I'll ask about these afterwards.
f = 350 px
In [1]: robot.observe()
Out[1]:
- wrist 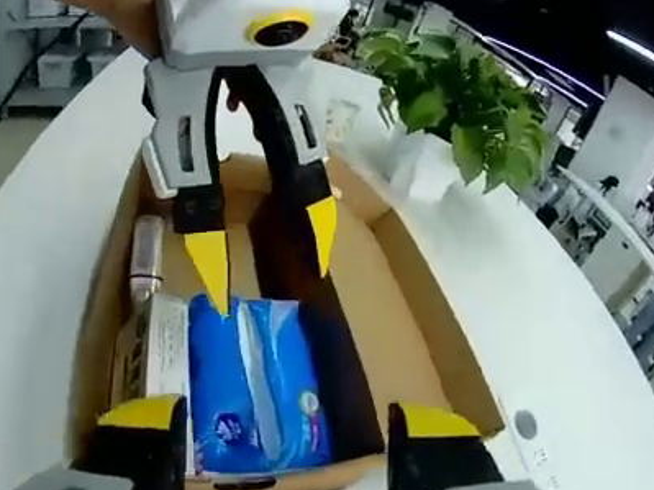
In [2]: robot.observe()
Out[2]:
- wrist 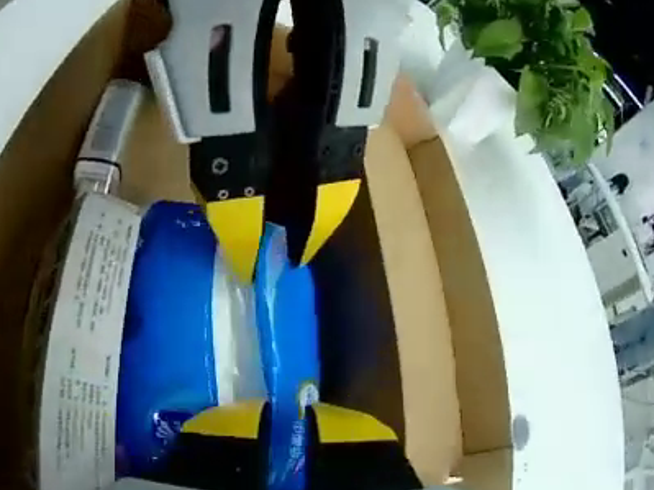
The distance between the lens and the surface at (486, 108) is 46 cm.
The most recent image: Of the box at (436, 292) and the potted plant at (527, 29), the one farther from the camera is the potted plant.
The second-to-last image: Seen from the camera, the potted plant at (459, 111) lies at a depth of 48 cm.
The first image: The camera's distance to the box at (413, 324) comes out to 34 cm.
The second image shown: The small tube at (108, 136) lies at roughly 16 cm from the camera.
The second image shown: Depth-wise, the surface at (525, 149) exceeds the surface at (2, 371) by 69 cm.
